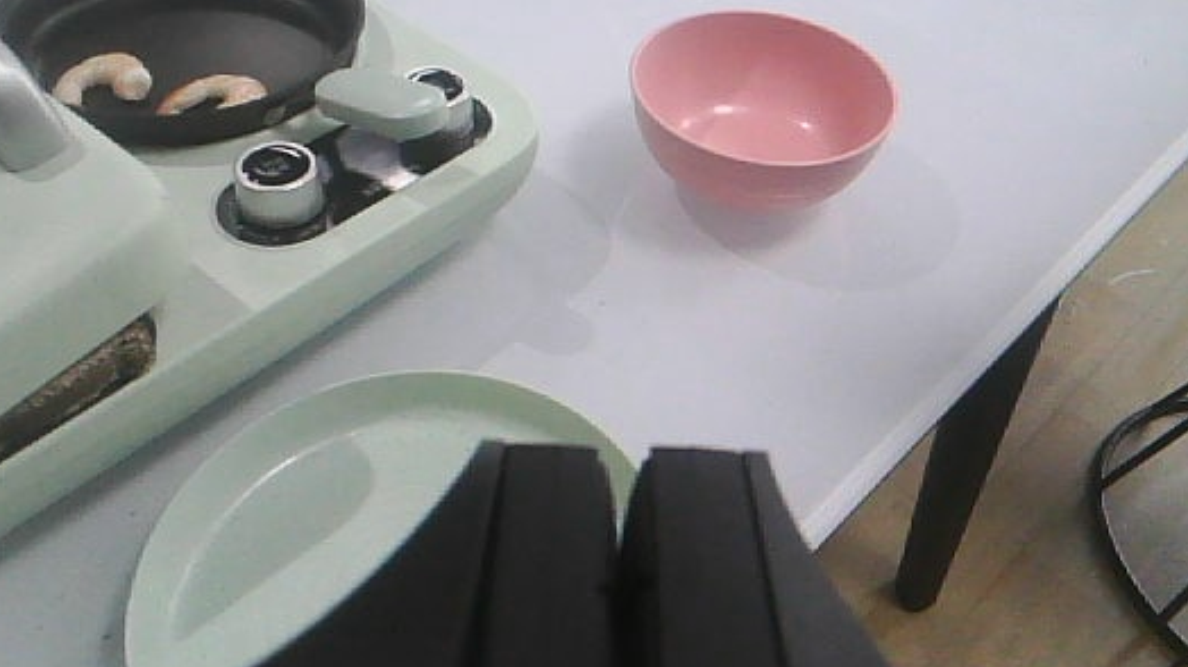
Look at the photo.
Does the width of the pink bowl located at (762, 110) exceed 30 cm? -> no
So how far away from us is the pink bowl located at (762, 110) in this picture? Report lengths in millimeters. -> roughly 614 mm
